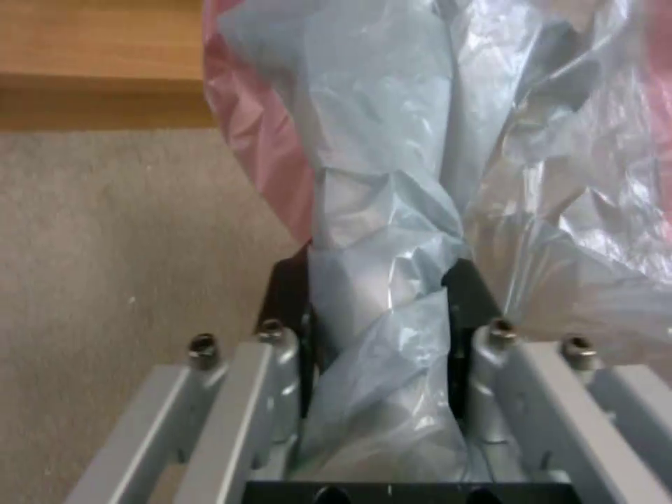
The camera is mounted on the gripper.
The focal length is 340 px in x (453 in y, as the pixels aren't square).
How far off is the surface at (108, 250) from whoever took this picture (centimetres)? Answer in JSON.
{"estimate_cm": 30.2}
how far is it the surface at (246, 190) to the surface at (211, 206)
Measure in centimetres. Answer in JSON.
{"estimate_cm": 3.7}
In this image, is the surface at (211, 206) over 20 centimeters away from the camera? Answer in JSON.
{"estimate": true}
